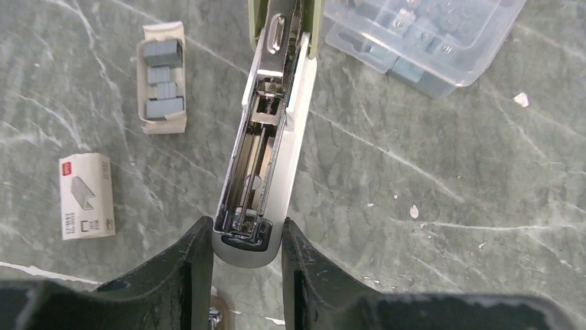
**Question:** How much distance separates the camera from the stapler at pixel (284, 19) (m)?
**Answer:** Depth: 0.127 meters.

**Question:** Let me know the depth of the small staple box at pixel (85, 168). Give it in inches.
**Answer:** That's 8.4 inches.

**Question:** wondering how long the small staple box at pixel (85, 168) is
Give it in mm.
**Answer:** It's about 54 millimeters long.

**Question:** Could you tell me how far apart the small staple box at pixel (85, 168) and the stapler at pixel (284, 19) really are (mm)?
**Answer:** 159 millimeters

